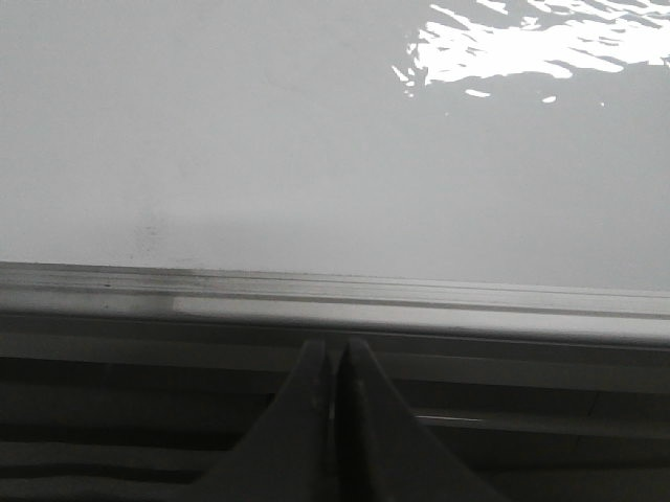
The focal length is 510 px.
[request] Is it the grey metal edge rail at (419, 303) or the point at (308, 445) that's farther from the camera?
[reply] grey metal edge rail at (419, 303)
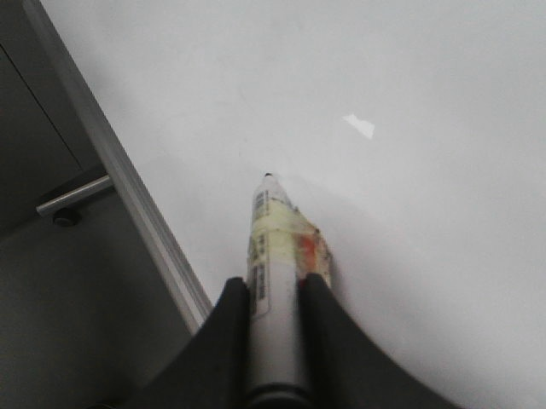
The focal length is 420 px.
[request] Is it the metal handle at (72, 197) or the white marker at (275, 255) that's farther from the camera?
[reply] metal handle
